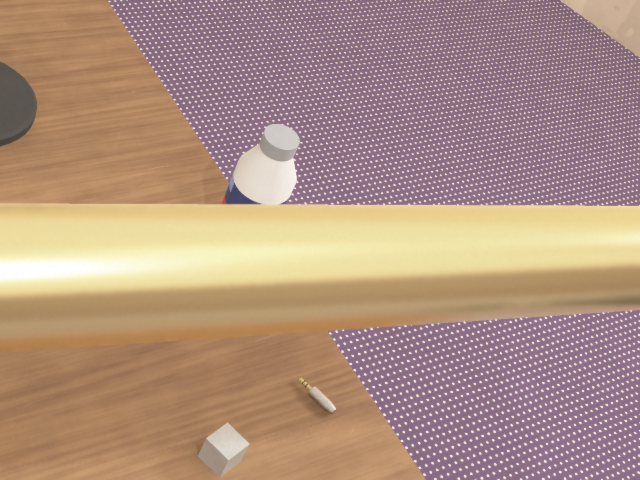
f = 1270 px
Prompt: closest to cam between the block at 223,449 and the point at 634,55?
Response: The block at 223,449

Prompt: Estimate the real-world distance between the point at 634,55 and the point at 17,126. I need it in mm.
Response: 2448 millimeters

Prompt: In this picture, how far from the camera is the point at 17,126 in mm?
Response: 1097 millimeters

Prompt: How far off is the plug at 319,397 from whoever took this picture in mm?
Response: 1011 millimeters

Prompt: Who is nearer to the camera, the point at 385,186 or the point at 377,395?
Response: The point at 377,395

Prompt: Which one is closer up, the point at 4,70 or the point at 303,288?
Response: The point at 303,288

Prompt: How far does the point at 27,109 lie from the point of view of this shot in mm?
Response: 1115 millimeters

